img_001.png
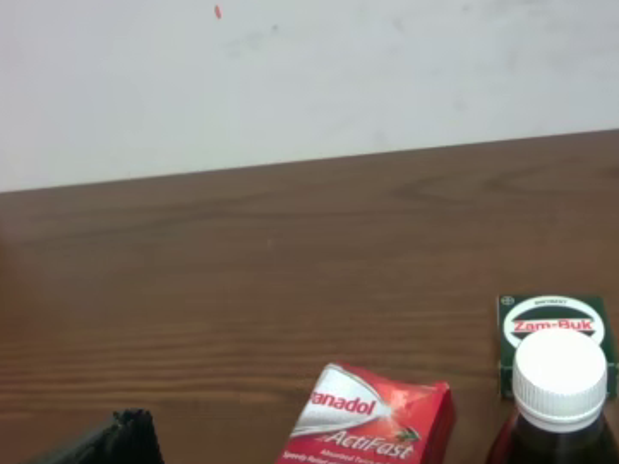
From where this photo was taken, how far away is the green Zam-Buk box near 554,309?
30.8cm

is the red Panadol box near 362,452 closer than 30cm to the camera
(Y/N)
Y

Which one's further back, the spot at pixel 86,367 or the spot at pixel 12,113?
the spot at pixel 12,113

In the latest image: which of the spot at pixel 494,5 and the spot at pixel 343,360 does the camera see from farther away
the spot at pixel 494,5

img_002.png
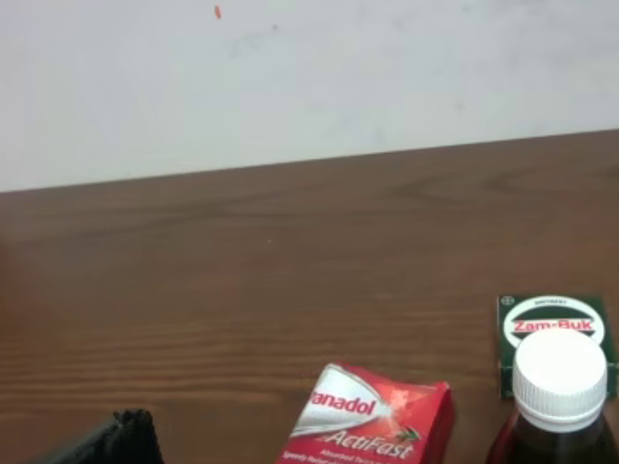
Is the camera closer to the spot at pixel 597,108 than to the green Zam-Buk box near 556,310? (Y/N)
N

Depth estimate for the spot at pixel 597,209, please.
43.3cm

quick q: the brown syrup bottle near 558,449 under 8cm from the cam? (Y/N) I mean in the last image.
N

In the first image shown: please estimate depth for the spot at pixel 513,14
51.3cm

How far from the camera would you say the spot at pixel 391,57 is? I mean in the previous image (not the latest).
55.8cm

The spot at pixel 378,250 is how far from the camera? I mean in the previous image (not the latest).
45.3cm

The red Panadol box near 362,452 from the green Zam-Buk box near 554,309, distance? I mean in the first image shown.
14.4cm

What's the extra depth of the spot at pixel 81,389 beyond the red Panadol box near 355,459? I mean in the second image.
14.5cm

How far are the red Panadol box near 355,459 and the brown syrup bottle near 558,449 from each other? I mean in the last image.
10.0cm

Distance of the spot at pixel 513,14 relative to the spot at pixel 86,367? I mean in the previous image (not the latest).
47.2cm

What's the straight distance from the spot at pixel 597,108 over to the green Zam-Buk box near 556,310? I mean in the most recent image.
33.2cm

